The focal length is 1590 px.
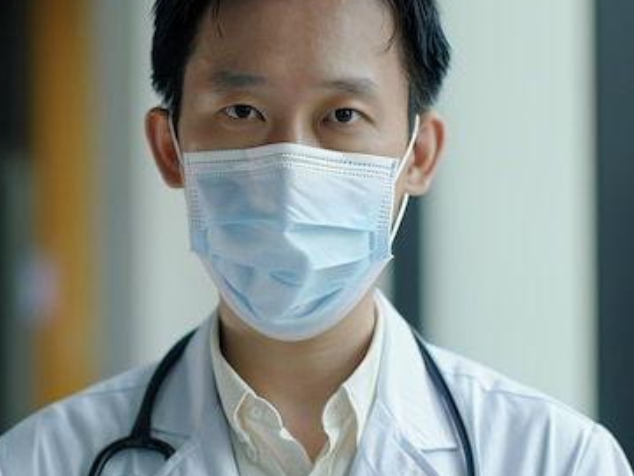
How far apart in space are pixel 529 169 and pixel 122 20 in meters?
1.79

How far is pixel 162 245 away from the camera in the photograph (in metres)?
4.51

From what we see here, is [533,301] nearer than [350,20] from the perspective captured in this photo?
No

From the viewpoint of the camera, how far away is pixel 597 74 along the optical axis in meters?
2.73

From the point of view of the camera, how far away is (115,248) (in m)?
4.73

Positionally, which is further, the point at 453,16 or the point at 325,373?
the point at 453,16

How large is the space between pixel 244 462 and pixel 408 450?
0.15m

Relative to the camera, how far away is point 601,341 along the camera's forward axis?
2.75m

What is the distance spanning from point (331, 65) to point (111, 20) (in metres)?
3.50

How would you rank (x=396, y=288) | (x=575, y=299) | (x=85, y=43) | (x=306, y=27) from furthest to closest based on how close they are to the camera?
(x=85, y=43) → (x=396, y=288) → (x=575, y=299) → (x=306, y=27)

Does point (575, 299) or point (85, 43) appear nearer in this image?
point (575, 299)

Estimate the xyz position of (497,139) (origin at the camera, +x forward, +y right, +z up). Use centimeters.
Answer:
(329, 37, 20)

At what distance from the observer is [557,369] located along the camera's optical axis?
3074mm

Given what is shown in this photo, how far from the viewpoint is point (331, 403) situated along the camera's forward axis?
1433 millimetres

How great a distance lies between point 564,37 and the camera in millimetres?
3028

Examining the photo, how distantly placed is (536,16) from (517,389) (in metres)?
1.78

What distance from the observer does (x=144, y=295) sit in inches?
177

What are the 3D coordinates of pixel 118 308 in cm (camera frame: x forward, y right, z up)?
(469, -58, -21)

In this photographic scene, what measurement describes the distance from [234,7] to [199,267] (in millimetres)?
3193

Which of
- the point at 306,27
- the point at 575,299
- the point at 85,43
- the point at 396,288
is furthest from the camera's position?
the point at 85,43

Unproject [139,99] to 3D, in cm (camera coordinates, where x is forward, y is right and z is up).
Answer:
(447, -50, 39)

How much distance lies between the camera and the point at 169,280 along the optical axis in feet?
14.8

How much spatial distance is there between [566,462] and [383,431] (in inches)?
6.5
